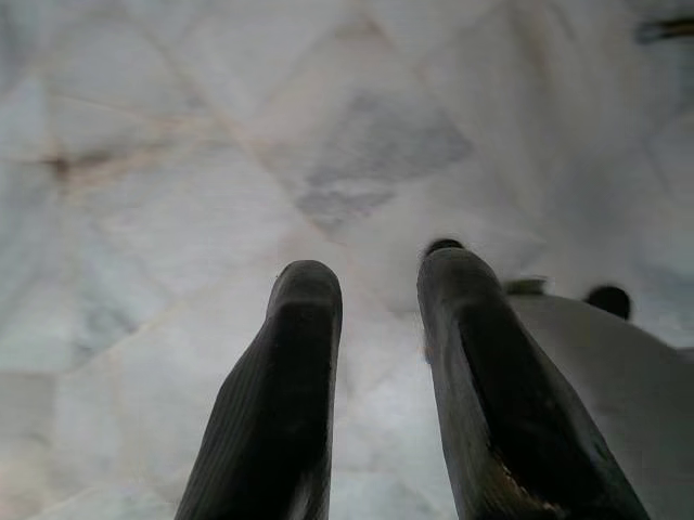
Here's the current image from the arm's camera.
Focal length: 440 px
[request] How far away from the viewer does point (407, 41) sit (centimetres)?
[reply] 63.3 cm
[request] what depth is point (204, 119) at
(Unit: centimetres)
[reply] 64.4 cm
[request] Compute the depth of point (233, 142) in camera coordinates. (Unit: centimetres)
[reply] 64.6 cm
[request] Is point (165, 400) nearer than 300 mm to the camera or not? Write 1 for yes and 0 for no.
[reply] 0
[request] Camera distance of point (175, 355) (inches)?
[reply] 26.6 in
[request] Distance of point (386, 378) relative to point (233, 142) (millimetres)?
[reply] 419 mm
